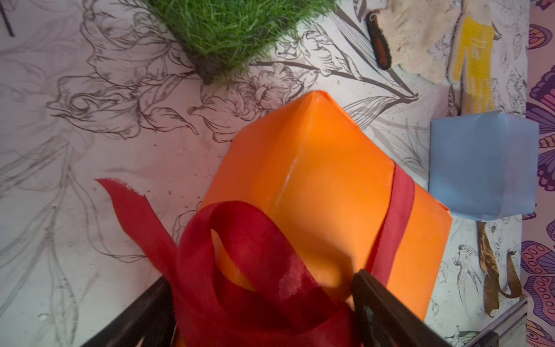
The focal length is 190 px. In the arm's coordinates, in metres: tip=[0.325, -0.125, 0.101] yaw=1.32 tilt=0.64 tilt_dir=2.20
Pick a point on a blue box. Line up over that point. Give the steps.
Blue box: at (480, 165)
Where the gripper would land: (269, 280)
Offset right in the image ~ 0.331 m
Offset up in the image ~ 0.057 m
Image right, in the arm's axes = (cos(yaw), sin(yaw)) = (cos(1.32), sin(1.32)) = (0.248, 0.969)
Image up, in the arm's axes = (-sin(yaw), cos(yaw)) = (-0.969, 0.248)
Move = offset right * image right + offset up * image up = 0.331 * (0.248, 0.969) + 0.057 * (-0.969, 0.248) = (0.027, 0.335) m
Goal = tip + move = (0.325, -0.125) + (0.027, 0.335) = (0.352, 0.210) m
Distance to move = sqrt(0.027**2 + 0.335**2) = 0.336 m
Lined up to begin with (within 0.02 m)? 0.336 >= 0.02, so no
